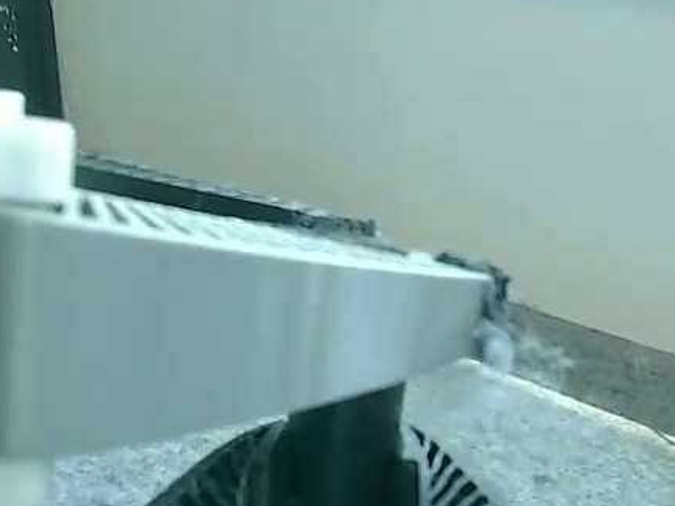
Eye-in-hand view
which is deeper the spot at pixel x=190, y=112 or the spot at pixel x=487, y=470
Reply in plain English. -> It would be the spot at pixel x=190, y=112.
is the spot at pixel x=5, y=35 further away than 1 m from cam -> No
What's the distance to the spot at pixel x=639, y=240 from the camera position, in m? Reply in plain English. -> That's 0.45 m.
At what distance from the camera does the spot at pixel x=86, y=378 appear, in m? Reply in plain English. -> Roughly 0.06 m.
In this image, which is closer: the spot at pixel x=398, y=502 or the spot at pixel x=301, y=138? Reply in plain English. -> The spot at pixel x=398, y=502 is in front.
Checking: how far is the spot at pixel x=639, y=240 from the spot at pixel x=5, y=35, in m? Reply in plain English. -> ~0.59 m
